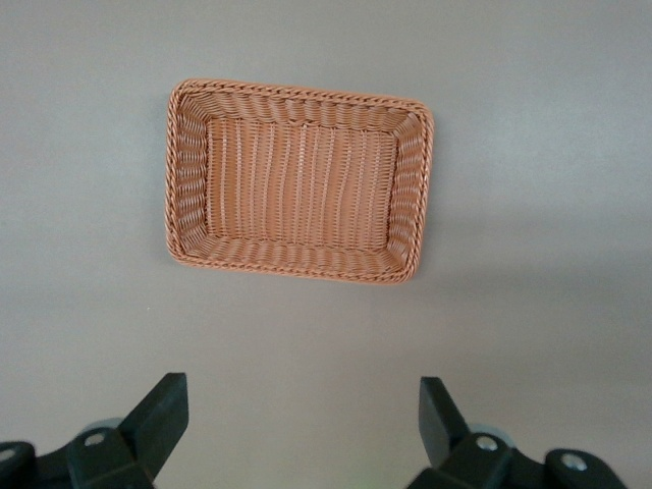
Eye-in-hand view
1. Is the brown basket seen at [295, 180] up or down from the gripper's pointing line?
The gripper should go up.
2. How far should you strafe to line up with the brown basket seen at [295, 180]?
3.9cm to the left or so.
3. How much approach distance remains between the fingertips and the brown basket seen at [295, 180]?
Something like 42.1cm.
